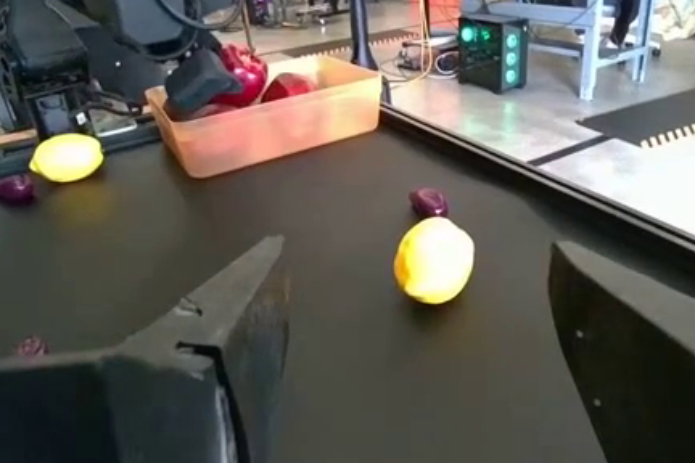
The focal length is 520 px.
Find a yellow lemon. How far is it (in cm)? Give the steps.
Position in the image: (436, 246)
Opposite edges: (410, 296), (457, 227)
Size in the image = √((457 − 410)² + (296 − 227)²) = 83 px
Real size ≈ 5.7 cm
Depth = focal length × real size / size in the image = 520 × 5.7 / 83 = 35.7 cm
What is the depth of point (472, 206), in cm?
46.2
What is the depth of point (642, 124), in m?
2.971
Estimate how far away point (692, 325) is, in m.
0.068
